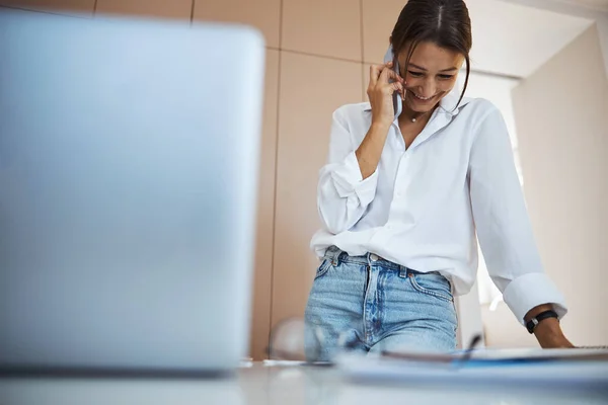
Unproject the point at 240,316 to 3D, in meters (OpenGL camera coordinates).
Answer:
(-0.04, -0.07, -0.27)

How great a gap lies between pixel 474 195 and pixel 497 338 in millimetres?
1539

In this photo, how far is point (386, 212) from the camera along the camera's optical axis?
0.88 metres

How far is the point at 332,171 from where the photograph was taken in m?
0.86

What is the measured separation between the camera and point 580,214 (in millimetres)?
2271

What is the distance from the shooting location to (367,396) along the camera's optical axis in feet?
0.75

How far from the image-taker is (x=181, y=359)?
0.88ft

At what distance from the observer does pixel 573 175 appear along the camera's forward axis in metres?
2.33

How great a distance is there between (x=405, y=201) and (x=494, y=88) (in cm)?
187

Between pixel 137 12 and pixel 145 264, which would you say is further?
pixel 137 12

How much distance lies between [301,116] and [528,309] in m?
1.17

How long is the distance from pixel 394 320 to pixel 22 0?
65.6 inches

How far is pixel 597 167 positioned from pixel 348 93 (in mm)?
1416

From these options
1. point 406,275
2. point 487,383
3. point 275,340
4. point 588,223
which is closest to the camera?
point 487,383

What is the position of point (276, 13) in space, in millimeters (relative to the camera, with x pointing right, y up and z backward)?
(-113, 769, -1795)

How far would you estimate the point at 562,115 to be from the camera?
241 centimetres

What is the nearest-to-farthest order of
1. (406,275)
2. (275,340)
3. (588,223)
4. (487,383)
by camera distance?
(487,383) < (406,275) < (275,340) < (588,223)

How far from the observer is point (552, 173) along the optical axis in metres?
2.43

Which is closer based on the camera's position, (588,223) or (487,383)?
(487,383)

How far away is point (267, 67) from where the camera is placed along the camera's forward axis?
1.73 meters

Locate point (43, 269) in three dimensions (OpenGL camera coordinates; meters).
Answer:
(-0.15, -0.04, -0.26)

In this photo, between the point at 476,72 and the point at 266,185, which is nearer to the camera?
the point at 266,185

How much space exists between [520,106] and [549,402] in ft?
8.69
